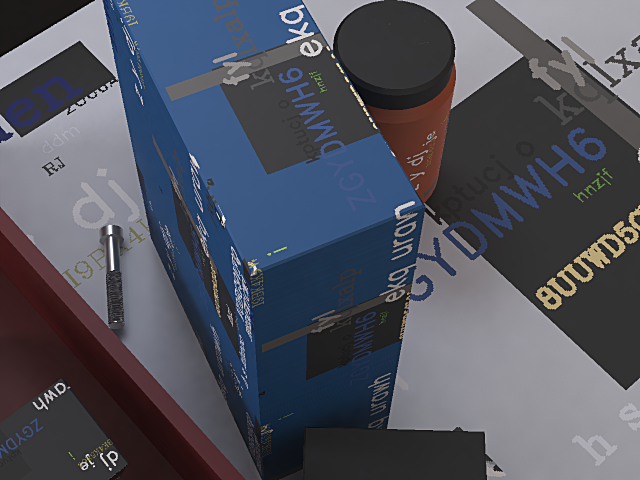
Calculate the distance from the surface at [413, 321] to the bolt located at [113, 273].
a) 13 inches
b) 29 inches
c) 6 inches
c
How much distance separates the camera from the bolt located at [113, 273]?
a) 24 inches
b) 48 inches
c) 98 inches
a
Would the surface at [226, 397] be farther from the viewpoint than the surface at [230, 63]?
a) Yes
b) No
a
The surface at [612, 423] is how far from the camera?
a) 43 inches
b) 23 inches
b
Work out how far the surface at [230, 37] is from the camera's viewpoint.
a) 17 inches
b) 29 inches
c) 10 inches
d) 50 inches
a
